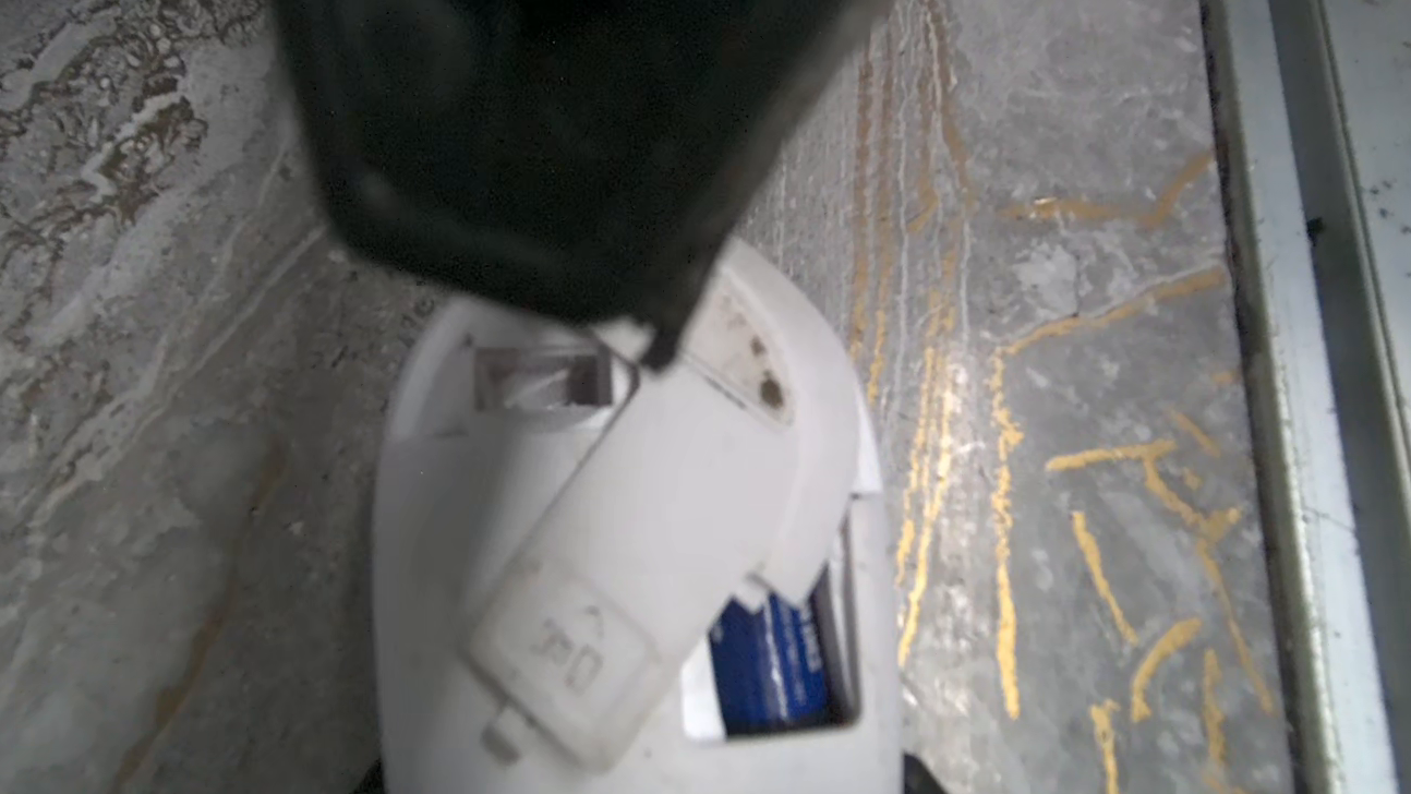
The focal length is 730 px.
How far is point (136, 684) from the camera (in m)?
0.11
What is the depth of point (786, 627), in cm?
7.7
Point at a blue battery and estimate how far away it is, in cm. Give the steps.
Location: (761, 646)
Edge pixels: (715, 673), (822, 654)
Size in the image = √((822 − 715)² + (673 − 654)²) = 109 px
Real size ≈ 1.2 cm
Depth = focal length × real size ÷ size in the image = 730 × 1.2 ÷ 109 = 8.0 cm
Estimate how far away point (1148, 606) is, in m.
0.11
